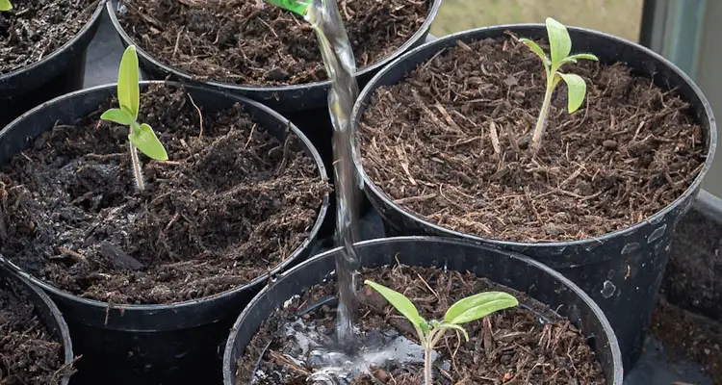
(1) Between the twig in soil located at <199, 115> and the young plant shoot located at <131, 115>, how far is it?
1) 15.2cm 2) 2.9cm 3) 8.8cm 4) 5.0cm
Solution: 4)
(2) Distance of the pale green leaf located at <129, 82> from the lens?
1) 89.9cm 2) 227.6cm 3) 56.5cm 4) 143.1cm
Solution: 3)
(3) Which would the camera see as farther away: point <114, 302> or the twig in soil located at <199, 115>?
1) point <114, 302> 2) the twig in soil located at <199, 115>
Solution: 2)
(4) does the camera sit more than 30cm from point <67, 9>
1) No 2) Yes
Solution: 2)
